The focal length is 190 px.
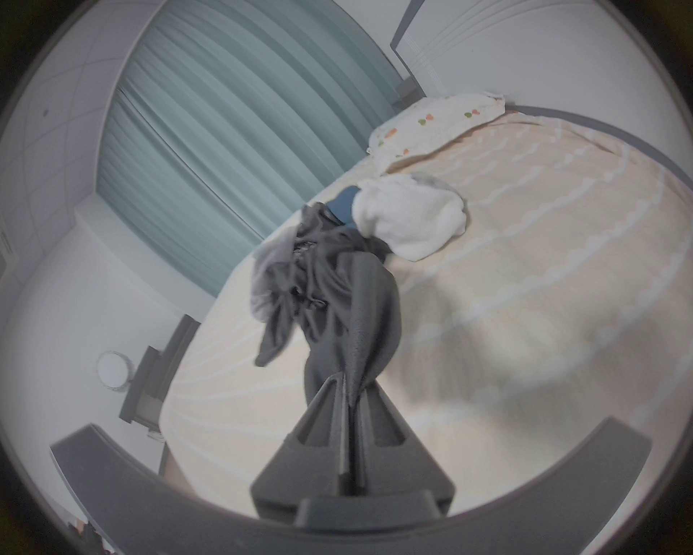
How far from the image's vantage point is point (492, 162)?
25.3 centimetres

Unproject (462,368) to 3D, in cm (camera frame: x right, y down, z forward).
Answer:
(9.8, 7.6, 13.3)

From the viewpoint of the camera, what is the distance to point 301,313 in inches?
12.22

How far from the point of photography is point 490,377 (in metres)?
0.113

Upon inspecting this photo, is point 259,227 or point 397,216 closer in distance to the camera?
point 397,216

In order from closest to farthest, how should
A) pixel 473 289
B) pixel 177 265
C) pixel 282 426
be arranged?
pixel 473 289 < pixel 282 426 < pixel 177 265

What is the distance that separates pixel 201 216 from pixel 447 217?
7.109 ft

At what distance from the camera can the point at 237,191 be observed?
4.592 ft

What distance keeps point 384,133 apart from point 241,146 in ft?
4.114

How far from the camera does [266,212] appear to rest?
1540 millimetres

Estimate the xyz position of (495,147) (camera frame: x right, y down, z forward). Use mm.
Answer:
(306, -266, 268)

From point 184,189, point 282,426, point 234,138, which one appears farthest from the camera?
point 184,189

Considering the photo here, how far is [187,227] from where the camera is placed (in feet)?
5.409

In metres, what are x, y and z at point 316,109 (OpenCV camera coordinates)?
(-0.197, -1.137, 0.991)

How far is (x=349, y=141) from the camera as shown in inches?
44.90

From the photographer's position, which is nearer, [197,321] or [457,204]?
[457,204]

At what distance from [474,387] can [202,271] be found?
113.26 inches

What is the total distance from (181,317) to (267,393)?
9.555 feet

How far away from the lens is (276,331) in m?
0.348

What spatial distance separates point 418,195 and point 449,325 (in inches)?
6.48

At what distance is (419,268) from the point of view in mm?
233

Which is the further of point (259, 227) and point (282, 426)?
point (259, 227)

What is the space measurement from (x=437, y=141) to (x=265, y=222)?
5.162ft
